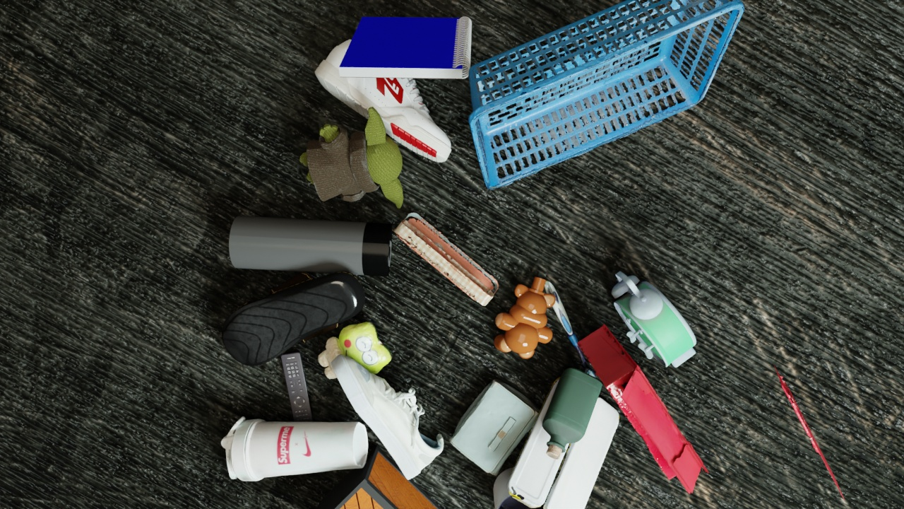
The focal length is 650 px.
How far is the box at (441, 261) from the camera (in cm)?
100.9
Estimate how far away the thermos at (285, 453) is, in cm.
101.5
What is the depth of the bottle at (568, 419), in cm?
97.3
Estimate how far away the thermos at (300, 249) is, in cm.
100.6
